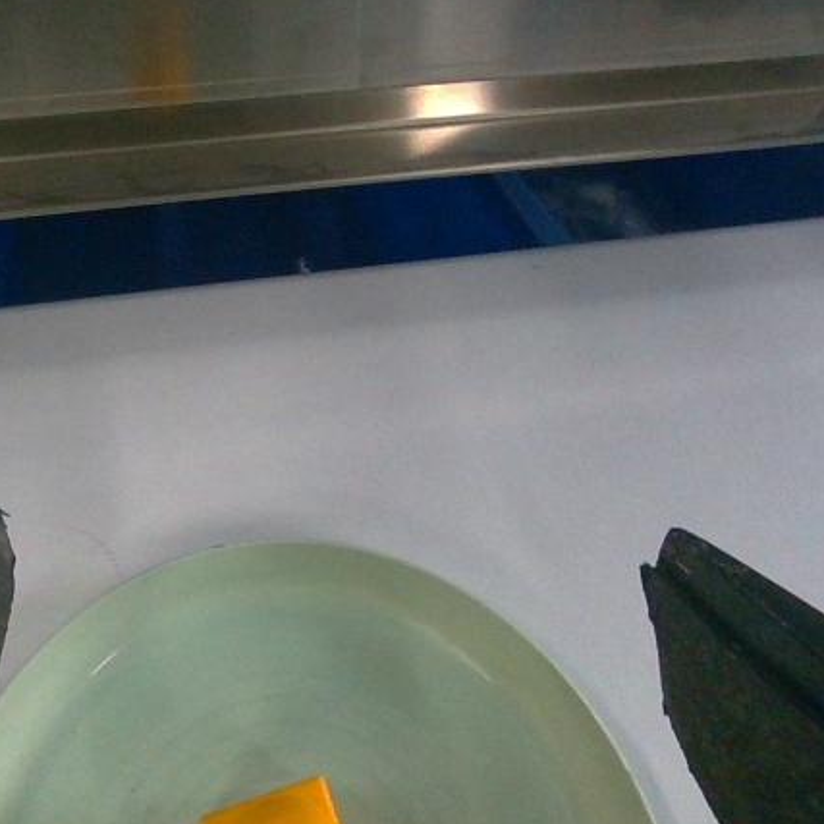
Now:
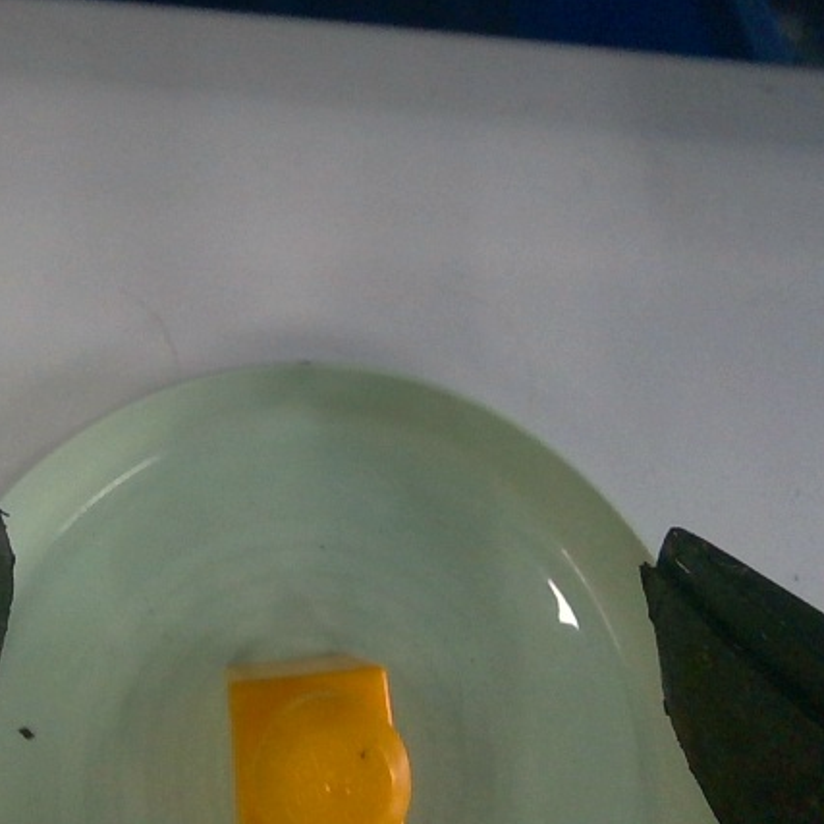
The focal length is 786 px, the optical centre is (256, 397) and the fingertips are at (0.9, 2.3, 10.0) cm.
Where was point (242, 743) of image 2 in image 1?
out of view
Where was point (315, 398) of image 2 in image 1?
[240, 574]
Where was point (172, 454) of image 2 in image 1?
[127, 647]
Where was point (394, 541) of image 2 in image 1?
[329, 682]
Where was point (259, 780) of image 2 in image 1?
out of view
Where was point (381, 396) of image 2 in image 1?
[292, 562]
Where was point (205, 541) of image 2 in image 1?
[167, 716]
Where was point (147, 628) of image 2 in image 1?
[131, 805]
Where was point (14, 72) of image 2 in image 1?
out of view
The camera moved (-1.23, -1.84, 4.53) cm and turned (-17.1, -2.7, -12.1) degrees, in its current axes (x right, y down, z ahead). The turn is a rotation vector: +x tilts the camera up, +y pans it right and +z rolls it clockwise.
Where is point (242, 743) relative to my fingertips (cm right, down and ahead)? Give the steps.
Match in image 1: out of view, so can't triangulate
Depth ≈ 12.7 cm
Right of the camera = (x − centre x) × depth ÷ focal length = (242 − 256) × 12.7 ÷ 786 = -0.2 cm
Down from the camera = (y − centre y) × depth ÷ focal length = (743 − 397) × 12.7 ÷ 786 = 5.6 cm
From the fingertips = (right, down, depth) − fingertips = (-0.2, 5.6, 12.7) − (0.9, 2.3, 10.0) = (-1.1, 3.3, 2.7) cm
Between the fingers? no
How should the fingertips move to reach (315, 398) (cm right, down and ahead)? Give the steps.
Match in image 1: (240, 574)
Lens distortion: small
Without the rotation = (240, 574) rotated by (17.1, 2.7, 12.1) degrees = (266, 335)
Disparity in y = 335 − 398 = -63 px
Pixels from centre = 335 − 397 = -62 px
Depth = (focal length × move down − pixels from centre × move ahead) ÷ disparity = (786 × (-1.84) − (-62) × 4.53) ÷ (-63) = (-1446.24 − (-280.86)) ÷ (-63) = -1165.38 ÷ (-63) = 18.5 cm
Right of the camera = (x − centre x) × depth ÷ focal length = (315 − 256) × 18.5 ÷ 786 = 1.4 cm
Down from the camera = (y − centre y) × depth ÷ focal length = (398 − 397) × 18.5 ÷ 786 = 0.0 cm
From the fingertips = (right, down, depth) − fingertips = (1.4, 0.0, 18.5) − (0.9, 2.3, 10.0) = (0.5, -2.3, 8.5) cm
Between the fingers? no
